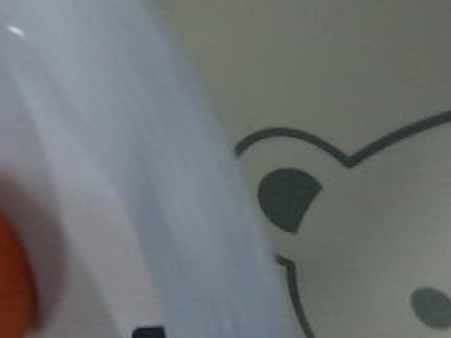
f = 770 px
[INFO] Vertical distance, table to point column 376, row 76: 0.000 m.
